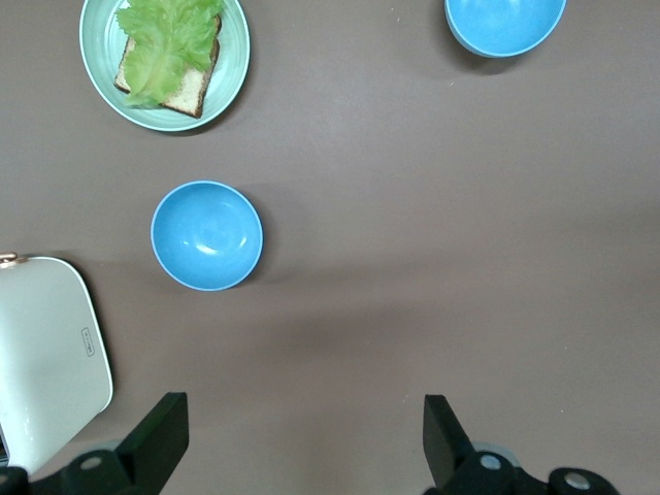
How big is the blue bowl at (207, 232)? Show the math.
Real size ≈ 13.3 cm
Edges: (151, 235), (262, 235)
Apparent size = 262 − 151 = 111 px
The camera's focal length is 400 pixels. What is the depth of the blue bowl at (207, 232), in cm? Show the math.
Distance from the camera = focal length × real size / apparent size = 400 × 13.3 / 111 = 47.9 cm
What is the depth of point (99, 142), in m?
0.512
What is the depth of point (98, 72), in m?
0.476
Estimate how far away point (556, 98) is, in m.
0.504
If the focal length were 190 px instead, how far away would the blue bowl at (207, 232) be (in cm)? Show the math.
Distance from the camera = focal length × real size / apparent size = 190 × 13.3 / 111 = 22.8 cm
